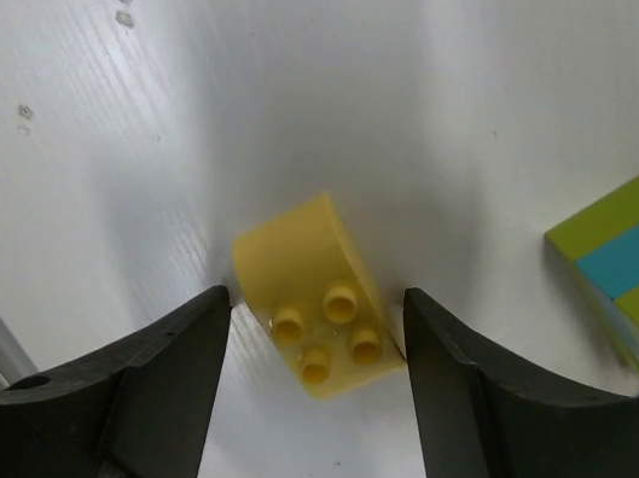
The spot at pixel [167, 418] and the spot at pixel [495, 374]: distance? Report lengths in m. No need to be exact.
0.06 m
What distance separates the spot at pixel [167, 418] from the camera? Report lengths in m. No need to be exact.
0.10 m
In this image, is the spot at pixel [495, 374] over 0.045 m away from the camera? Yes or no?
Yes
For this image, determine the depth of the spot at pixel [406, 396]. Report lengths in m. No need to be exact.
0.17 m
